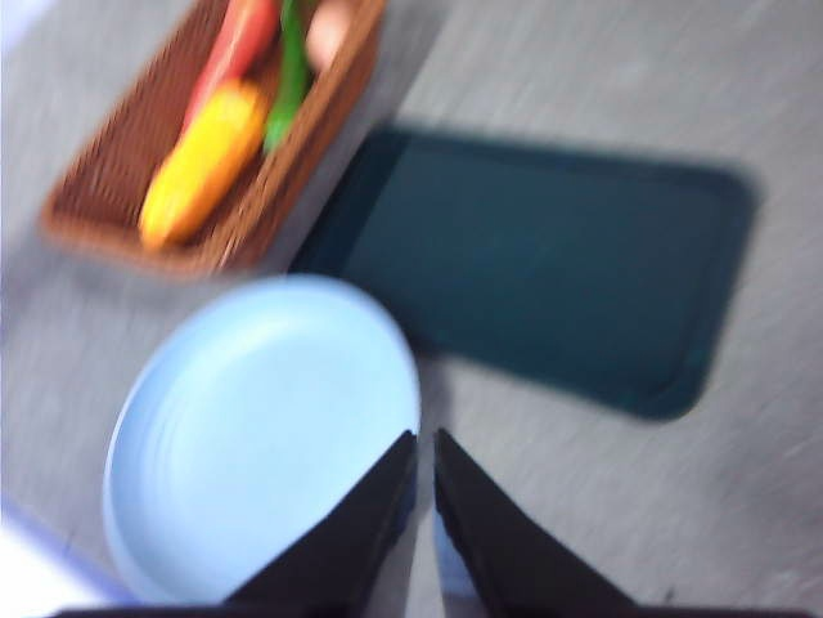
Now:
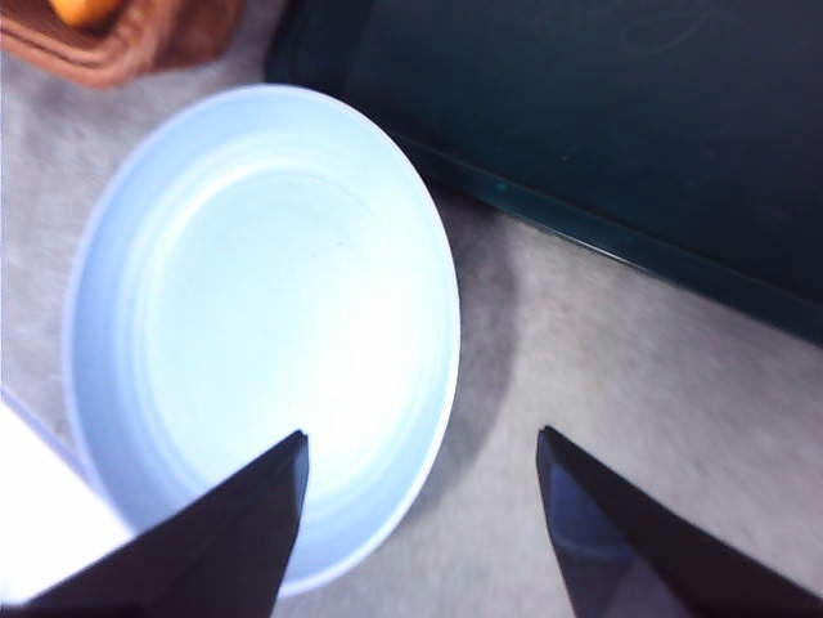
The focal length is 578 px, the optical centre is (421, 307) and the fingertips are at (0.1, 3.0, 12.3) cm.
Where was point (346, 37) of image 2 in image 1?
[347, 250]
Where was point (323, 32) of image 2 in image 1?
[331, 247]
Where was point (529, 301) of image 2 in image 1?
[458, 405]
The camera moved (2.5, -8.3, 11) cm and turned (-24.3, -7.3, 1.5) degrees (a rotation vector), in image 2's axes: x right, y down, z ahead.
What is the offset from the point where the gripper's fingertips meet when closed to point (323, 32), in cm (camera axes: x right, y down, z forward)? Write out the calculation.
Same point in image 1: (331, 247)
Lens distortion: small
With the camera's turn undone = (331, 247) rotated by (24.3, 7.3, -1.5) degrees = (393, -25)
Disparity in x = 393 - 323 = 70 px
Pixels from centre = 393 - 421 = -28 px
Depth = (focal length * move right - pixels from centre * move ahead) / disparity = (578 * 2.5 - (-28) * 11) / 70 = (1445 - (-308)) / 70 = 1753 / 70 = 25.0 cm
Right of the camera = (x - centre x) * depth / focal length = (323 - 421) * 25.0 / 578 = -4.2 cm
Down from the camera = (y - centre y) * depth / focal length = (32 - 307) * 25.0 / 578 = -11.9 cm
From the fingertips = (right, down, depth) - fingertips = (-4.2, -11.9, 25.0) - (0.1, 3.0, 12.3) = (-4.3, -14.9, 12.7) cm
If I closed now, would that point be between the fingertips? no
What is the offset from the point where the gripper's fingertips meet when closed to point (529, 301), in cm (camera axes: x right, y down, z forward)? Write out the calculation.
Same point in image 1: (458, 405)
Lens distortion: small
With the camera's turn undone = (458, 405) rotated by (24.3, 7.3, -1.5) degrees = (535, 153)
Disparity in y = 153 - 301 = -148 px
Pixels from centre = 153 - 307 = -154 px
Depth = (focal length * move down - pixels from centre * move ahead) / disparity = (578 * (-8.3) - (-154) * 11) / (-148) = (-4797.4 - (-1694)) / (-148) = -3103.4 / (-148) = 21.0 cm
Right of the camera = (x - centre x) * depth / focal length = (529 - 421) * 21.0 / 578 = 3.9 cm
Down from the camera = (y - centre y) * depth / focal length = (301 - 307) * 21.0 / 578 = -0.2 cm
From the fingertips = (right, down, depth) - fingertips = (3.9, -0.2, 21.0) - (0.1, 3.0, 12.3) = (3.8, -3.2, 8.7) cm
If I closed now, would that point be between the fingertips? no
